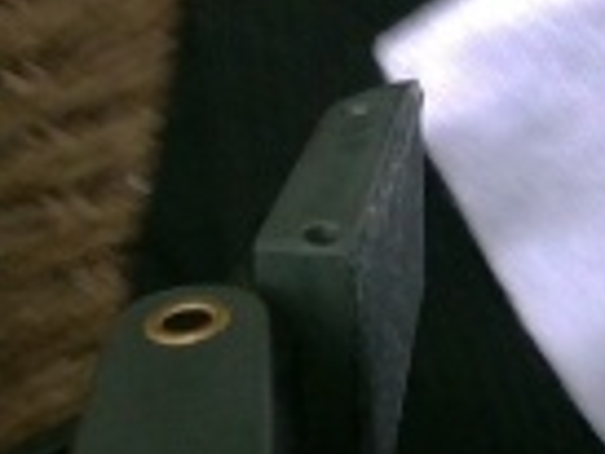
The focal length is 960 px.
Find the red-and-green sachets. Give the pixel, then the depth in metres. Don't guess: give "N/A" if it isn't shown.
N/A
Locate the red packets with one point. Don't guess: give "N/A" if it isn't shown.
N/A
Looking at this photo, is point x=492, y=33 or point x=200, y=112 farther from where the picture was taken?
Point x=200, y=112.
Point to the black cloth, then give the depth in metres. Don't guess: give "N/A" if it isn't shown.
x=249, y=41, 0.138 m
